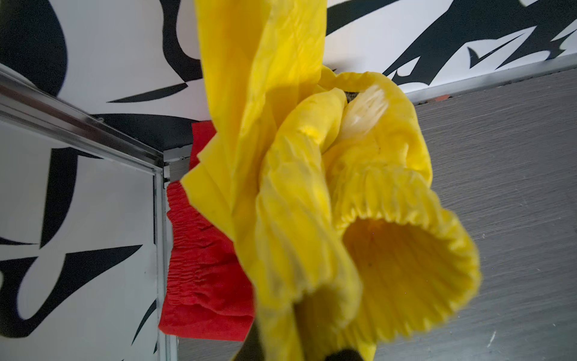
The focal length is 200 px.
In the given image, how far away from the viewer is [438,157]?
1.083 ft

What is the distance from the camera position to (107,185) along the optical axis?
1.025 feet

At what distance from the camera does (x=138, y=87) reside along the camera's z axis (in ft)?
0.83

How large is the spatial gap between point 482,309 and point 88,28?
547mm

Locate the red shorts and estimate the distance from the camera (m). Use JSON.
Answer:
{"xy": [203, 281], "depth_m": 0.263}

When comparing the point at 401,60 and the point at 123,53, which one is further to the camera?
the point at 401,60

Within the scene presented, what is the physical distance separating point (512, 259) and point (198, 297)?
43.8 cm

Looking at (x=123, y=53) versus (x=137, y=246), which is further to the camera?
(x=137, y=246)

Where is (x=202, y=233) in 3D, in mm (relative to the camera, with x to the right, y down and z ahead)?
(-128, 77, 281)

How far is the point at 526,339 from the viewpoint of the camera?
26.5 cm

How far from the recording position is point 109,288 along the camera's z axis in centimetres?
28.5

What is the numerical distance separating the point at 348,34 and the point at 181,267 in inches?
13.83

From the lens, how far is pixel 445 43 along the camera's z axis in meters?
0.29

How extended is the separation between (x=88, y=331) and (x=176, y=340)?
106 mm

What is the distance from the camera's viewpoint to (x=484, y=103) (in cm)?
34.6

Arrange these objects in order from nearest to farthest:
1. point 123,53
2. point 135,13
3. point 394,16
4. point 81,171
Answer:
point 135,13 < point 123,53 < point 394,16 < point 81,171

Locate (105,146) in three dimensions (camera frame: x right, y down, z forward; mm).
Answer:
(-284, -39, 303)

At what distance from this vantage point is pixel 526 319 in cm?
27.0
